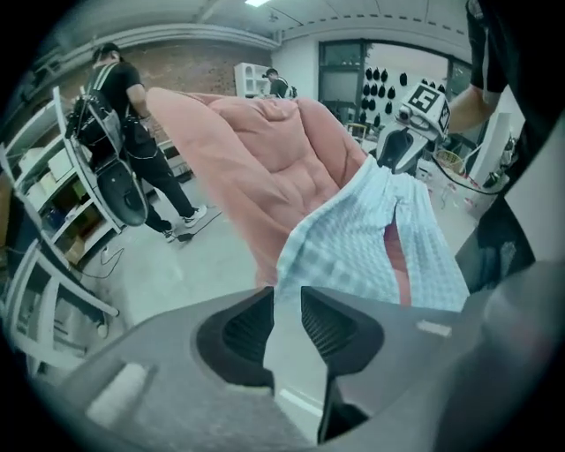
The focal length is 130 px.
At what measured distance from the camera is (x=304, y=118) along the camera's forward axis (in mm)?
458

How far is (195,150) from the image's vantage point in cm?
16.7

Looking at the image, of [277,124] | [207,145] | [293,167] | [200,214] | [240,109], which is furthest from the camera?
[200,214]

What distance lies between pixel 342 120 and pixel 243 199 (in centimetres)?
355.2

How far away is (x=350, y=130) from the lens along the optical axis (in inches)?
94.68

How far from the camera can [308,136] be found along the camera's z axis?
485 millimetres

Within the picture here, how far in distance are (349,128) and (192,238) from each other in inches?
130.07

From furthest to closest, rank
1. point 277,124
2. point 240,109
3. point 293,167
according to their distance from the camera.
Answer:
point 293,167, point 277,124, point 240,109

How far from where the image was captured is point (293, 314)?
616 millimetres

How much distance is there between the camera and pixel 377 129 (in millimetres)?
2200

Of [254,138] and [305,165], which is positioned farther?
[305,165]

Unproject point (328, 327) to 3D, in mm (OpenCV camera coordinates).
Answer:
(30, 76, 78)

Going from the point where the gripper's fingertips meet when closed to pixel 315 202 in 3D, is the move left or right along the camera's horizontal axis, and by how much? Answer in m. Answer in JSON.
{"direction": "right", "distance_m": 0.099}

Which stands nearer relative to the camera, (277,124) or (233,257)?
(277,124)

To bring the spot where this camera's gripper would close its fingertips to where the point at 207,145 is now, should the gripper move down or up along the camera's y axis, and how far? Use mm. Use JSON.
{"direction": "up", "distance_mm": 169}

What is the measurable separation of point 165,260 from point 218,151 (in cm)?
120.3

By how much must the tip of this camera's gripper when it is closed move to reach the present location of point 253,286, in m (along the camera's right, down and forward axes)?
(-0.203, 0.332, 0.624)

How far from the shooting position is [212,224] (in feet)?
3.726

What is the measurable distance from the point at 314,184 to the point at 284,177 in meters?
0.148

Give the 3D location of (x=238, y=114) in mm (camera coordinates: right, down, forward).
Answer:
(-102, -230, 231)

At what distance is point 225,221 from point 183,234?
1.269 ft

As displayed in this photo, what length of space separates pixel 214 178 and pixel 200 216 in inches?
50.51

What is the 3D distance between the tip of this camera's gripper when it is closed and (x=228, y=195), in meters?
0.144

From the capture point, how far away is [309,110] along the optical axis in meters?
0.454

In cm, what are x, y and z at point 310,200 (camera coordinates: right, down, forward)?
(8.3, -7.4, 46.1)

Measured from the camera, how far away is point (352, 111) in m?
2.254

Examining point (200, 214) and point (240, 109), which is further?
point (200, 214)
